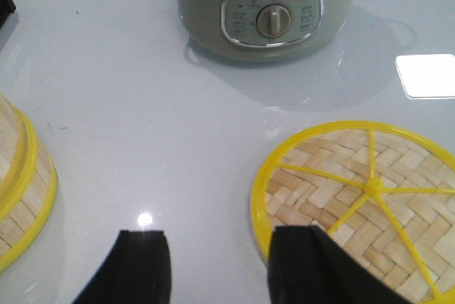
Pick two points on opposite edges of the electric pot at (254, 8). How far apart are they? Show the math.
Physical size ~ 22.5 cm
Edges: (178, 7), (350, 7)
Size in pixels = 350 - 178 = 172 px
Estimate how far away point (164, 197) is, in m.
0.445
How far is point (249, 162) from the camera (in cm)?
46.8
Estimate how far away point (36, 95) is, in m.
0.567
